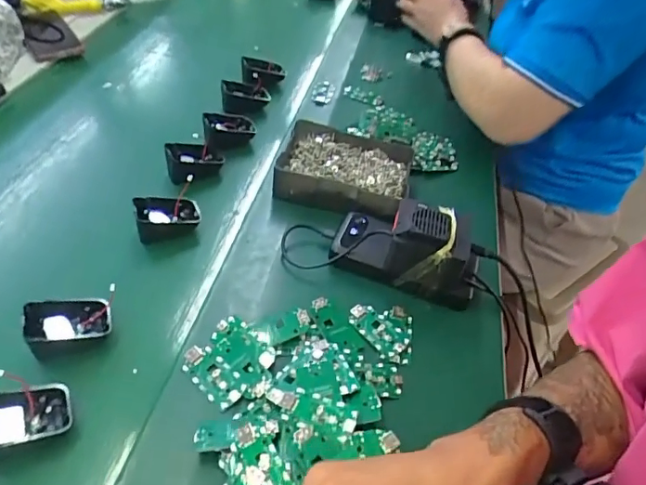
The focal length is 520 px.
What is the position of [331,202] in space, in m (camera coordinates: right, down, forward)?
(0.010, -0.048, 0.619)

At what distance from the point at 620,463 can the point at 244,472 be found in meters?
0.255

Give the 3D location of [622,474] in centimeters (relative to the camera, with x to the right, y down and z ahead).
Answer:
(19.8, 15.3, 34.5)

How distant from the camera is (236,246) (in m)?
0.566

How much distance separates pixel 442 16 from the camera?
94.0 cm

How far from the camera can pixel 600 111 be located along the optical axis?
27.86 inches

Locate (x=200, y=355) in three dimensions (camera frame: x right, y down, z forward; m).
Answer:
(-0.108, 0.100, 0.461)

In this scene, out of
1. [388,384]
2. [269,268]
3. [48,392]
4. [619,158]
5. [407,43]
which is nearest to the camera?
[48,392]

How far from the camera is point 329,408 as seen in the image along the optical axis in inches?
16.30

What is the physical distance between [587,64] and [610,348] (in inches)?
17.07

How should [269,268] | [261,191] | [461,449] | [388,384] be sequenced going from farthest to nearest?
[261,191] > [269,268] > [388,384] > [461,449]

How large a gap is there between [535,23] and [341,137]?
28.4cm

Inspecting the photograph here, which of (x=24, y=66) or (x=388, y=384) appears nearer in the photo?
(x=388, y=384)

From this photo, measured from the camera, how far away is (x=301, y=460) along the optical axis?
0.387 metres

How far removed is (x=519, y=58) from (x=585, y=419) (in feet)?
1.570

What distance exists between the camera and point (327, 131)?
0.680 meters

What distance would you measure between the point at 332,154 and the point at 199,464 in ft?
1.328

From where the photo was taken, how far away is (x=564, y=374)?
1.267ft

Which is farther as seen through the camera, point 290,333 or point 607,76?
point 607,76

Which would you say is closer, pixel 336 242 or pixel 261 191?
pixel 336 242

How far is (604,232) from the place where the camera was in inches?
32.96

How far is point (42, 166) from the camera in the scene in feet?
2.124

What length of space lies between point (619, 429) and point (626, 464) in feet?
0.095
